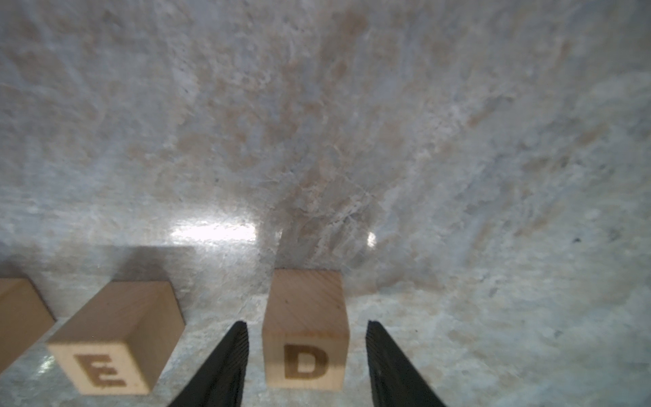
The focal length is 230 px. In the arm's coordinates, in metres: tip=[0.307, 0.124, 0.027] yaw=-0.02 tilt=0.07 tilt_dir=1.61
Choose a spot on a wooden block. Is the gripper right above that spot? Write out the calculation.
Wooden block: at (112, 348)
Going straight down, the gripper lands at: (312, 333)
Gap right in the picture ≈ -0.072 m
Gap up in the picture ≈ 0.007 m, ignoring height (the point only appears below the landing spot because of the viewpoint)
Picture right, in the arm's axes = (cos(yaw), sin(yaw)) = (cos(-0.02), sin(-0.02)) = (1.000, -0.020)
Picture up, in the arm's axes = (-sin(yaw), cos(yaw)) = (0.020, 1.000)
Move = gap right × picture right + gap up × picture up = -0.072 × (1.000, -0.020) + 0.007 × (0.020, 1.000) = (-0.072, 0.008) m
Goal = tip + move = (0.307, 0.124) + (-0.072, 0.008) = (0.235, 0.132) m
Length of the move = √((-0.072)² + 0.008²) = 0.072 m
Lined up (within 0.02 m)? 0.072 ≥ 0.02, so no
